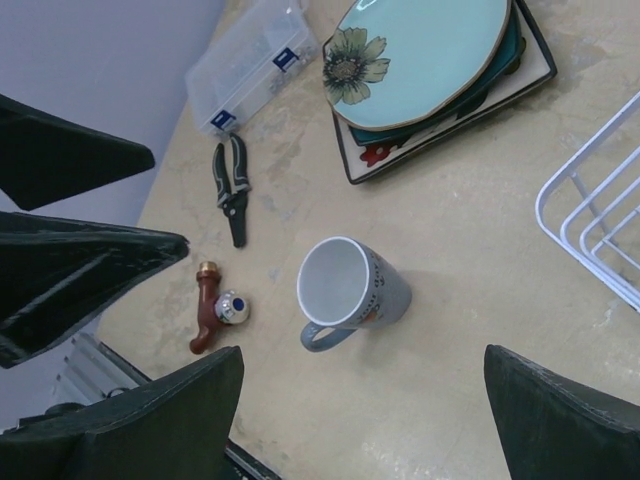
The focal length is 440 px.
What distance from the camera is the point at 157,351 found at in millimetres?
596

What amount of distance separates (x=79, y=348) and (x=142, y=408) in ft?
2.38

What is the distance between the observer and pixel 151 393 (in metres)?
0.10

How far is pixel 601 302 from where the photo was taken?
0.930ft

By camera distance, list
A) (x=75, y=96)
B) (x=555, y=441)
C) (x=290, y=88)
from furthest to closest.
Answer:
(x=75, y=96), (x=290, y=88), (x=555, y=441)

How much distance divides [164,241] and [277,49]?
1.361 feet

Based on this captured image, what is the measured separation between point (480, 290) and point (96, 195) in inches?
23.49

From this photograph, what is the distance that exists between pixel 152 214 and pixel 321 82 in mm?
348

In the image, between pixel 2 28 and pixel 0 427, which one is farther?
pixel 0 427

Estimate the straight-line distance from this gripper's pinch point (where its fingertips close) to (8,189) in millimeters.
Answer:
220

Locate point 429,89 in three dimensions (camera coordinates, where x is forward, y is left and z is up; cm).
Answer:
(38.3, -9.9, 13.6)

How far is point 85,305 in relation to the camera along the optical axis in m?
0.20

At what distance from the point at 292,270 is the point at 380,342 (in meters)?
0.14

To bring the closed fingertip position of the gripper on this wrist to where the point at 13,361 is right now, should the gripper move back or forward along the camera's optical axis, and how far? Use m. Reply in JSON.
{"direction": "forward", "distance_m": 0.047}

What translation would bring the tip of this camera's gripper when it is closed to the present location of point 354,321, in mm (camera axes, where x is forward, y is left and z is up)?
(172, -12, -22)

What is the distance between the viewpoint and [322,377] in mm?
416

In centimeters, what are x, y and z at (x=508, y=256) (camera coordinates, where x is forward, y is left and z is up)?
(33.4, -15.2, -1.3)

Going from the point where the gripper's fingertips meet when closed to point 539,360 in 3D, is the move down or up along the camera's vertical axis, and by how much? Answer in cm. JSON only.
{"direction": "down", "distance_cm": 5.0}

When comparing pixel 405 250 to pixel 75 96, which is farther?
pixel 75 96

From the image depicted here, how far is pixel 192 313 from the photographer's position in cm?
57.2

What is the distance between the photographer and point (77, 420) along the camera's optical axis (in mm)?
83

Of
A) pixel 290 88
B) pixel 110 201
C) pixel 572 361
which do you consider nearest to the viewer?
pixel 572 361

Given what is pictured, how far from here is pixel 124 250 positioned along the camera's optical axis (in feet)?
0.66

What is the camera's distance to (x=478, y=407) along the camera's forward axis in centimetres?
31.7

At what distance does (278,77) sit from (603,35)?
37.4cm

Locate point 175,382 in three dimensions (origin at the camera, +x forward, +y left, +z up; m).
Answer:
(0.105, 0.034, -0.033)

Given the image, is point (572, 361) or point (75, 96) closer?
point (572, 361)
